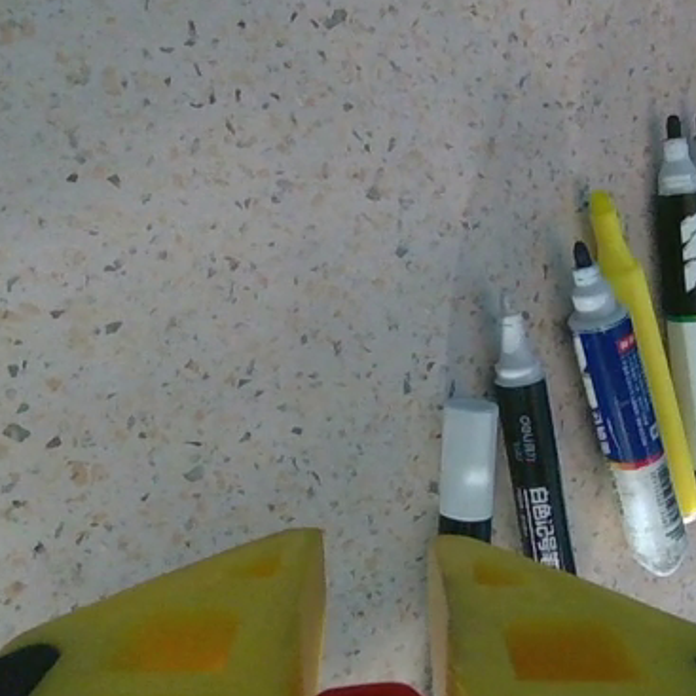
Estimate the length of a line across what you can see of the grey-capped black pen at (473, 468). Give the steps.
Physical span ~ 1.5 cm
Opposite edges: (441, 467), (496, 470)
Apparent span = sqrt((496 - 441)**2 + (470 - 467)**2) = 55 px
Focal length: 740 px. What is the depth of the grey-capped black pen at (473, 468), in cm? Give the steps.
Distance from the camera = focal length * physical span / apparent span = 740 * 1.5 / 55 = 20.2 cm
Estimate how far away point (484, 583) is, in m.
0.076
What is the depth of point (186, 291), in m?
0.167
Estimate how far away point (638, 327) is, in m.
0.233
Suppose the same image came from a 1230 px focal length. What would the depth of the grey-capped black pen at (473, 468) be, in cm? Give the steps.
Distance from the camera = focal length * physical span / apparent span = 1230 * 1.5 / 55 = 33.5 cm
